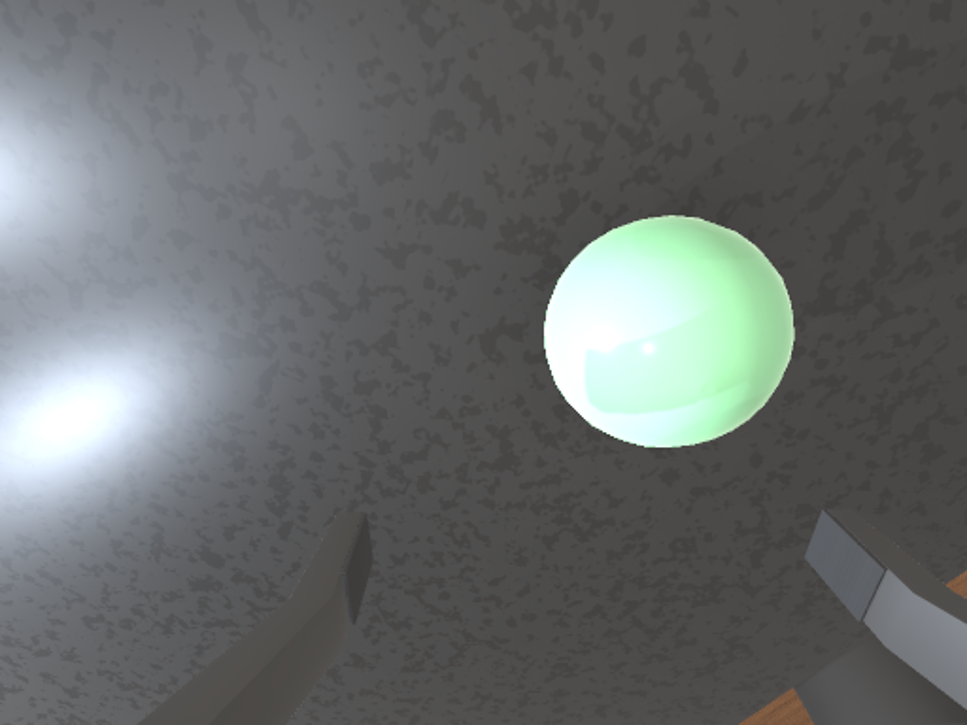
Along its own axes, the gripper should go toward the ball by one inch right and two inches up.
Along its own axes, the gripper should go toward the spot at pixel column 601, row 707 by two inches right and nine inches down.
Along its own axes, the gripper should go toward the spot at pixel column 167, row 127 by five inches left and four inches up.
